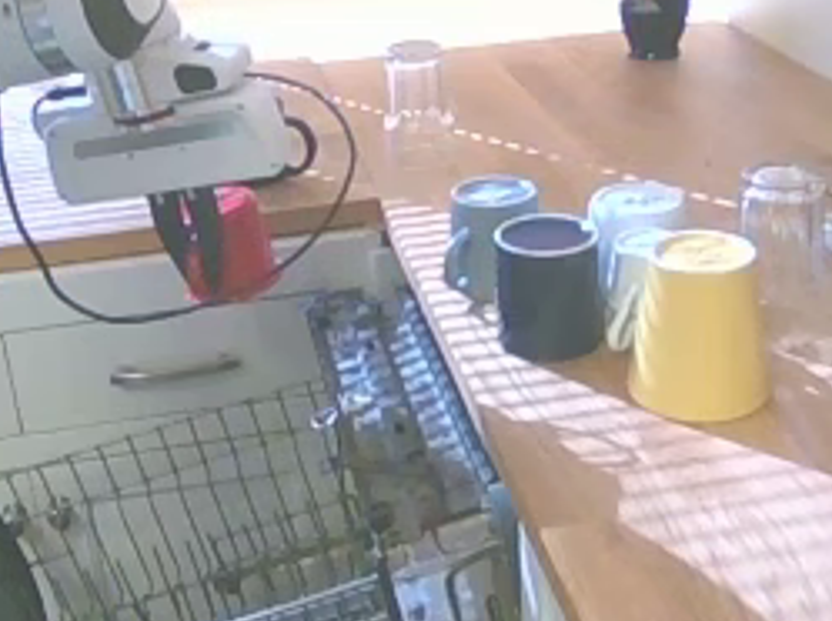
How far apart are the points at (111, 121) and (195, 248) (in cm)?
12.6
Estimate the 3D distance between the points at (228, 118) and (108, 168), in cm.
11.8
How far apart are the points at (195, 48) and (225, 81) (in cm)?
4.9
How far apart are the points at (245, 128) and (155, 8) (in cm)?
12.3
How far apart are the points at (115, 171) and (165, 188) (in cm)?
4.2
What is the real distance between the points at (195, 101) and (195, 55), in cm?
3.6
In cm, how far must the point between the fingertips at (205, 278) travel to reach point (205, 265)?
2.3
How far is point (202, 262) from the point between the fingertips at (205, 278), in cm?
2.5
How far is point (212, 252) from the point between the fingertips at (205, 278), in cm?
2.8
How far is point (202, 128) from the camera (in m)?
1.03
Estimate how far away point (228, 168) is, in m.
1.03
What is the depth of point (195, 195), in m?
1.06
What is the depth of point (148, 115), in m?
1.02
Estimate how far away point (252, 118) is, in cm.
100.5
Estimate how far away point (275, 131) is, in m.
1.03
